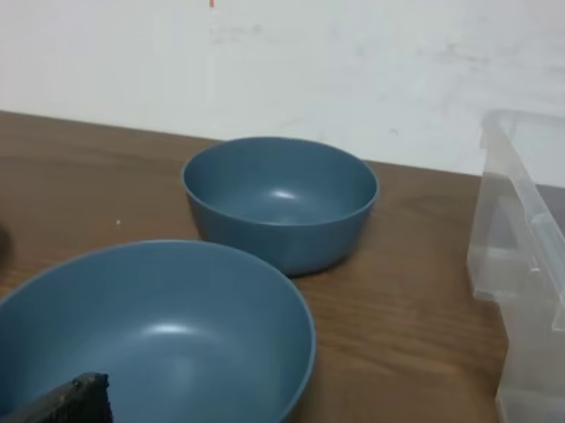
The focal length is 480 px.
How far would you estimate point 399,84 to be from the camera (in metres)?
0.550

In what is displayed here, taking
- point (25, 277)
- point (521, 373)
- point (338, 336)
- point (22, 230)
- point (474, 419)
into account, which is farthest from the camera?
point (22, 230)

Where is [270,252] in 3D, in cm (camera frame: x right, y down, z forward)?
(-0.8, 3.1, 36.2)

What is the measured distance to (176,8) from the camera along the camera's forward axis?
22.00 inches

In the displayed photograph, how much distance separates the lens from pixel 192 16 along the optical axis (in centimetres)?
56.0

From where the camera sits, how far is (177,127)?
0.632 m

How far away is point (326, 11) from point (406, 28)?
0.089m

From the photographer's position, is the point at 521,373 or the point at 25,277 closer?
the point at 521,373

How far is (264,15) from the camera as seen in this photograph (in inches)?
21.36

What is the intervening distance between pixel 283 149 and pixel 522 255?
0.273 meters

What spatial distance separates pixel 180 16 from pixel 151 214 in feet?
0.799

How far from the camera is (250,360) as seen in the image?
0.296 metres

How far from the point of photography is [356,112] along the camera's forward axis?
1.894 ft

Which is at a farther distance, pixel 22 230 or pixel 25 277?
pixel 22 230

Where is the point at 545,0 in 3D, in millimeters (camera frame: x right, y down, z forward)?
(274, -220, 477)

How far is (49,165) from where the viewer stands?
0.539 metres

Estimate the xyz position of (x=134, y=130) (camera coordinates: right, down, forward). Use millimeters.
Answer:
(-187, -103, 638)

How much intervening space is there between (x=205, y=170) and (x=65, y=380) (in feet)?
0.697

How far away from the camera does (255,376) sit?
0.942 feet

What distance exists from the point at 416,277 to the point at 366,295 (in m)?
0.054

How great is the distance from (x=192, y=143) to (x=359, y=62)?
0.226 meters

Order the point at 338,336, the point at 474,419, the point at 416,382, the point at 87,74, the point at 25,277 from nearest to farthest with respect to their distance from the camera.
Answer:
1. the point at 474,419
2. the point at 416,382
3. the point at 338,336
4. the point at 25,277
5. the point at 87,74

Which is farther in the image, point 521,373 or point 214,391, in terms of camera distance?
point 214,391
